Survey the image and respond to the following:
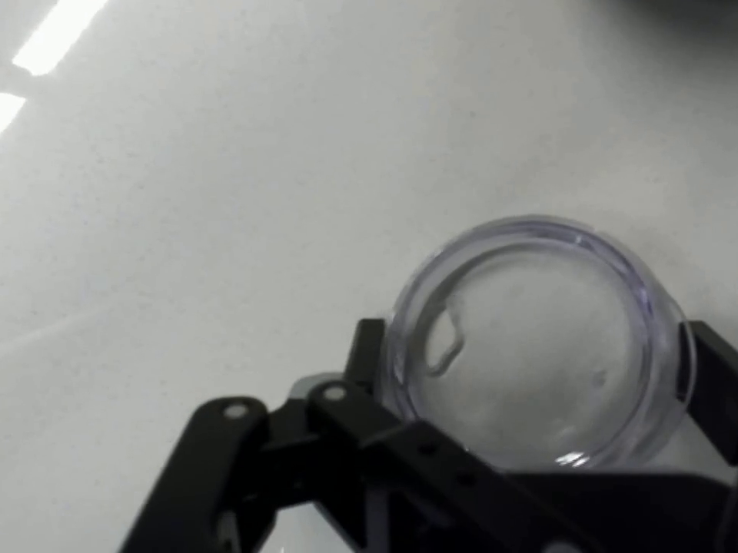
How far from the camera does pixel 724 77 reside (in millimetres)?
145

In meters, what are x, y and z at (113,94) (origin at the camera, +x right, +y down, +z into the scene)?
(-0.065, -0.047, 0.152)

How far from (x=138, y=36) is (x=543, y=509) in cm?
14.5

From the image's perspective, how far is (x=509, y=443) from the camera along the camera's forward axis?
0.159 m

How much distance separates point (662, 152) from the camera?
149 millimetres

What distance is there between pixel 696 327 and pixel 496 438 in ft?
0.205

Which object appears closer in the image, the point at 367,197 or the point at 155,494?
the point at 155,494

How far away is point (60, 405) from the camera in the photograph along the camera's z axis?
166 mm

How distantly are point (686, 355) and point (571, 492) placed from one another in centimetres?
8.1

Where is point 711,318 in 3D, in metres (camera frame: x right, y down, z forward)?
(0.099, 0.012, 0.156)

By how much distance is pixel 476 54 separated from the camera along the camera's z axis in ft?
0.482

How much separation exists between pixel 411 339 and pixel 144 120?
0.298 ft

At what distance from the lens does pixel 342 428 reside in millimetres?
106

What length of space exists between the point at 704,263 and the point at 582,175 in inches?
1.74

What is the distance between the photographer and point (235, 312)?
160 millimetres

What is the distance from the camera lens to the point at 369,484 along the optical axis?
0.308ft

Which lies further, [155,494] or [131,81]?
[131,81]

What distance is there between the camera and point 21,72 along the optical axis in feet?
0.501

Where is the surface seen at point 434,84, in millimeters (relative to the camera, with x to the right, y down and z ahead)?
(18, -51, 148)

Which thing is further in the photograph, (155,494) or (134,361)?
(134,361)

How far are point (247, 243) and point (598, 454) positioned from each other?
11.7 centimetres
